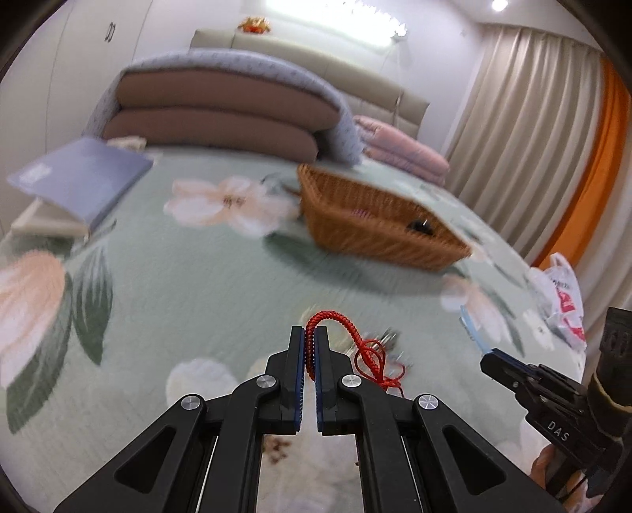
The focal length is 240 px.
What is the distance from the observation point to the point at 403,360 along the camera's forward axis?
21.4 cm

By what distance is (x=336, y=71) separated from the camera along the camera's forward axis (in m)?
1.30

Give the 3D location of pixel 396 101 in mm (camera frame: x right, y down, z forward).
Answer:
(684, -1357, 1527)

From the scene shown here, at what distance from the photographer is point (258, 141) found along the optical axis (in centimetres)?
57.5

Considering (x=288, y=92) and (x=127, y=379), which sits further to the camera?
(x=288, y=92)

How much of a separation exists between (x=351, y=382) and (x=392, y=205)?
0.44 metres

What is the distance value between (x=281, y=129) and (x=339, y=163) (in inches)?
11.12

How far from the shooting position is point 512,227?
1332 mm

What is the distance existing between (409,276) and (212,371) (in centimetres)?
29.0

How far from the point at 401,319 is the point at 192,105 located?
2.155 ft

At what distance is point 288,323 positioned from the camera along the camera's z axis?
0.688 feet

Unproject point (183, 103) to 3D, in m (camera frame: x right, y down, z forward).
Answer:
(-0.324, -0.423, 0.448)

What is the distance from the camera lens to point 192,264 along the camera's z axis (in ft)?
0.74

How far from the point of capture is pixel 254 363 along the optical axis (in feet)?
0.56

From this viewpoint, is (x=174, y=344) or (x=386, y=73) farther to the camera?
(x=386, y=73)

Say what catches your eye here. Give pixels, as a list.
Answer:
- red cord bracelet (348,335)

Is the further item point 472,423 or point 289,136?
point 289,136

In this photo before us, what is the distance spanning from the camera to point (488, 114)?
53.87 inches
